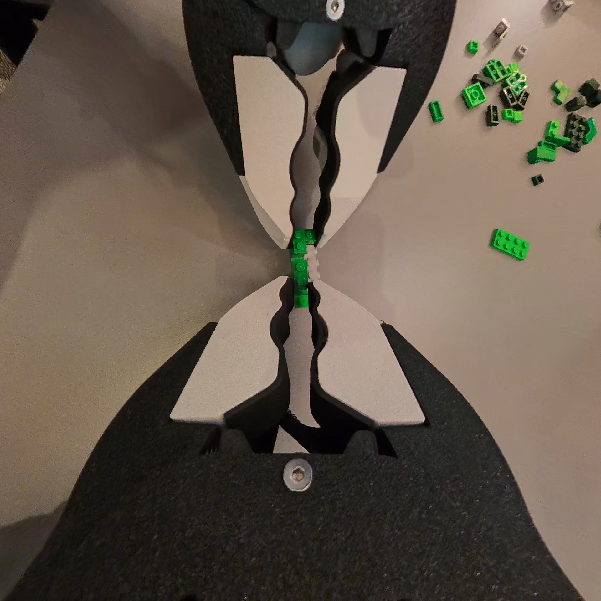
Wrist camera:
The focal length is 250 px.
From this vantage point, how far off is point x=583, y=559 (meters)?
I'd say 0.212 m.
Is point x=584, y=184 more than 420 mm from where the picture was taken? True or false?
False.
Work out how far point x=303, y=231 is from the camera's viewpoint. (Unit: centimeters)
Close to 15.7 cm.
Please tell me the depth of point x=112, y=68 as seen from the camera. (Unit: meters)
Roughly 0.171 m from the viewpoint.
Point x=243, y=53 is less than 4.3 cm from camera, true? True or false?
False.
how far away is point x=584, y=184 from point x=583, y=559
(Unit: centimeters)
About 32.4 cm, straight-line.
